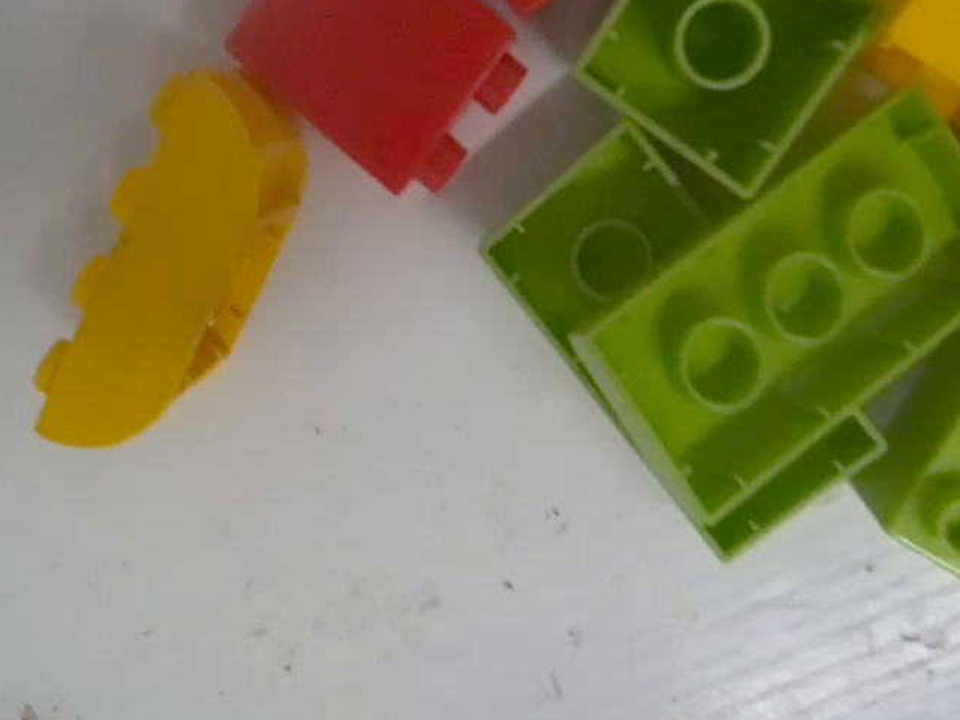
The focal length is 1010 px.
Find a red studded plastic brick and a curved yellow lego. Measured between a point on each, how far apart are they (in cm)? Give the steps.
Red studded plastic brick: at (368, 44), depth ≈ 16.5 cm
Curved yellow lego: at (210, 199), depth ≈ 15.7 cm
Offset across the image ≈ 3.4 cm
Depth offset = 16.5 - 15.7 = 0.8 cm
Distance = sqrt(offset across the image^2 + depth offset^2) = sqrt(3.4^2 + 0.8^2) = 3.5 cm
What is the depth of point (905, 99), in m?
0.15
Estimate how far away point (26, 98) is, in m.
0.20
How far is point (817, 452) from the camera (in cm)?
16.2
